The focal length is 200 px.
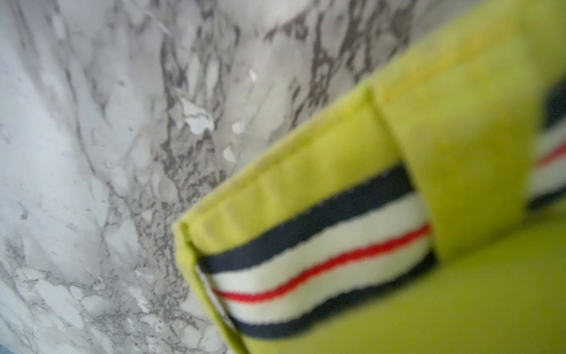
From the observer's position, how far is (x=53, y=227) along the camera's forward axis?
8.0 cm

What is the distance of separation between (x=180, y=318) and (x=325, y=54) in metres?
0.121

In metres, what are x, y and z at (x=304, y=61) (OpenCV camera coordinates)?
(0.005, -0.025, 0.047)

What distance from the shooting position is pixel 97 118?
64mm

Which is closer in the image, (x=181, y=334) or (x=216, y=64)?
(x=216, y=64)

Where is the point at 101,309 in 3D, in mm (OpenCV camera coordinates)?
(-92, 62, 98)

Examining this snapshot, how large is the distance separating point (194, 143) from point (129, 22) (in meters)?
0.034

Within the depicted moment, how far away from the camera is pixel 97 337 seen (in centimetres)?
10.6

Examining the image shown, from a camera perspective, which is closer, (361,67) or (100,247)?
(361,67)

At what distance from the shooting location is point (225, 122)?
0.180ft

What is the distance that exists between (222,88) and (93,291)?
11.3 centimetres

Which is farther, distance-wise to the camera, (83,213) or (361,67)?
(83,213)

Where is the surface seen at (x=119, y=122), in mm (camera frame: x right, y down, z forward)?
(-49, -15, 59)

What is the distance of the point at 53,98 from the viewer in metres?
0.061

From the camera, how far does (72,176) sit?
0.237 ft

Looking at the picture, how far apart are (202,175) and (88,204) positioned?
5.3 cm

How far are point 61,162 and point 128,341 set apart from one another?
94 millimetres

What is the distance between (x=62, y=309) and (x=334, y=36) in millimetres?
163

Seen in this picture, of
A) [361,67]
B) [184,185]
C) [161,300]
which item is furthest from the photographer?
[161,300]

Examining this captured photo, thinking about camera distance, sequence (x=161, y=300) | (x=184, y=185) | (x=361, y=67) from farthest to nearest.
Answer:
(x=161, y=300), (x=184, y=185), (x=361, y=67)

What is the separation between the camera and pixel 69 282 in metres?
0.092

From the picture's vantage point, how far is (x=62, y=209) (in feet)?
0.254

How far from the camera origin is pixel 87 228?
0.081 m
